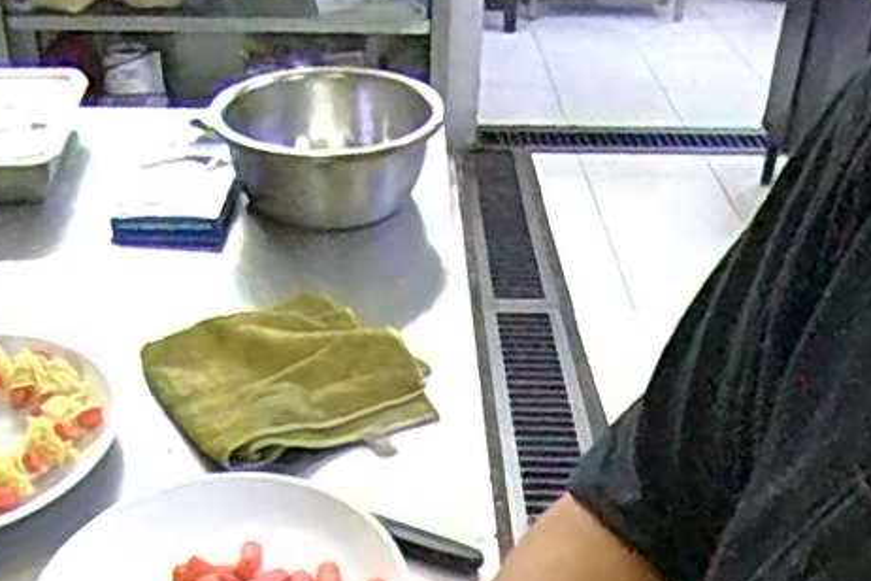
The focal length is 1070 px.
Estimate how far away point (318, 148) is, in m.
1.153
